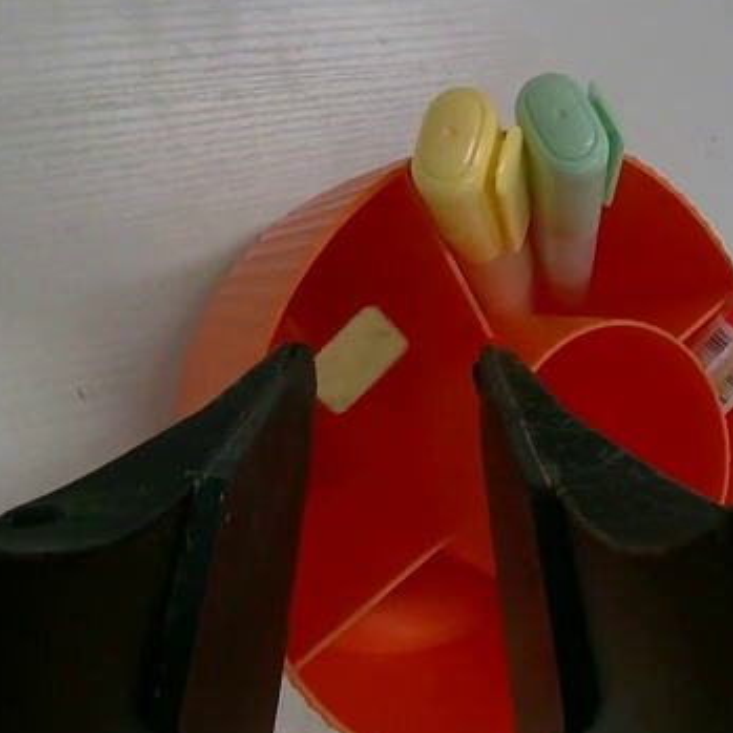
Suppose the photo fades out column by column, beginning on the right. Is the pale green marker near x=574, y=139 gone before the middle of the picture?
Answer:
yes
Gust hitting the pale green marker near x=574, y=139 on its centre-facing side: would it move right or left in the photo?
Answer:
right
